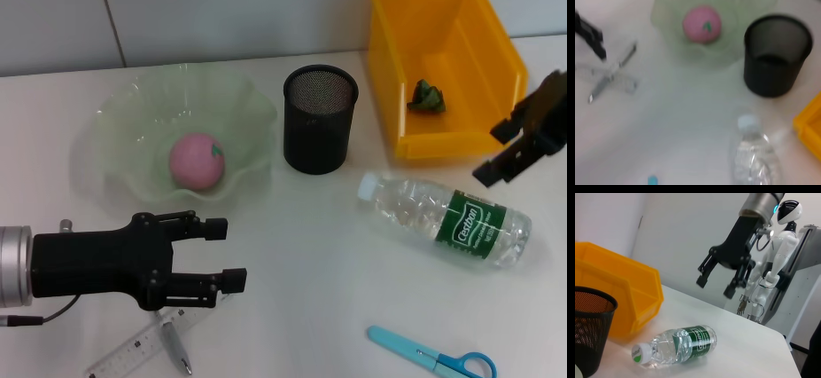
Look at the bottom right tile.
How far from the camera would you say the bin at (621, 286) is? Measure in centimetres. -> About 39.8 cm.
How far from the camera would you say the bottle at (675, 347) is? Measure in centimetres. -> About 39.5 cm.
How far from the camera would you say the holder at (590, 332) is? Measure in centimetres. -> About 30.4 cm.
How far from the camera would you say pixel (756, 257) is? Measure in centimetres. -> About 267.8 cm.
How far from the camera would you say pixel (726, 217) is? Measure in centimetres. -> About 79.4 cm.
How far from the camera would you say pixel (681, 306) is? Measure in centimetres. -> About 71.0 cm.
